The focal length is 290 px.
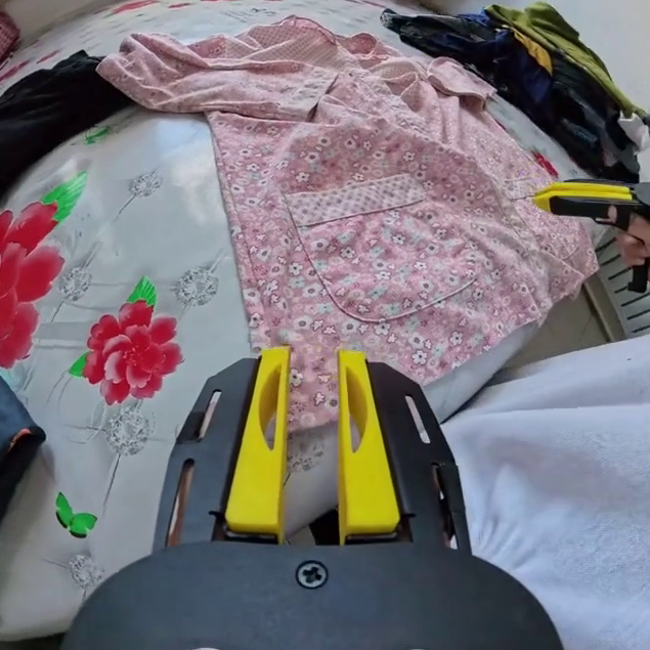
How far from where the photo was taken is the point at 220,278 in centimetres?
27.8

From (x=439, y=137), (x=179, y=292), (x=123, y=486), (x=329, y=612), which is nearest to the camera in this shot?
(x=329, y=612)

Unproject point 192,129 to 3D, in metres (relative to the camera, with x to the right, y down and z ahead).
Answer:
(-0.191, -0.293, 0.346)

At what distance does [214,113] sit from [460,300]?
1.459 ft

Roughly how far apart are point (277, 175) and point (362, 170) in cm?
11.2

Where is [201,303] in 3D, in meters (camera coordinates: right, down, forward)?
(-0.121, -0.023, 0.267)

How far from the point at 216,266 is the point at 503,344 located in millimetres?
342

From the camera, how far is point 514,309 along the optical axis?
1.083 ft

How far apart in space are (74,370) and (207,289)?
0.16 metres

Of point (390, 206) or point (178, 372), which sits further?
point (390, 206)

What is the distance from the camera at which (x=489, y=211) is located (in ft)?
1.18

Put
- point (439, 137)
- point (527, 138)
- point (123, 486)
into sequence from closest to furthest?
point (123, 486) → point (439, 137) → point (527, 138)

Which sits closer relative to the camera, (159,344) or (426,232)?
(159,344)

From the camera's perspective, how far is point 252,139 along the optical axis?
351 millimetres

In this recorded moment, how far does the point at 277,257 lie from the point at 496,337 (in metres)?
0.27

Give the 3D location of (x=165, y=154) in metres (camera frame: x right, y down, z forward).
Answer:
(-0.216, -0.240, 0.323)

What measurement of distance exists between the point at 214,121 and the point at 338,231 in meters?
0.27

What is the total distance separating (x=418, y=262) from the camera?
1.074 ft

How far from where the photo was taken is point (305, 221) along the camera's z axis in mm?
322

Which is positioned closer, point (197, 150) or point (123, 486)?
point (123, 486)

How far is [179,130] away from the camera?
34.3 cm

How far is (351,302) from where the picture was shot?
292 millimetres

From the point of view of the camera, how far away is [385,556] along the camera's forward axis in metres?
0.05
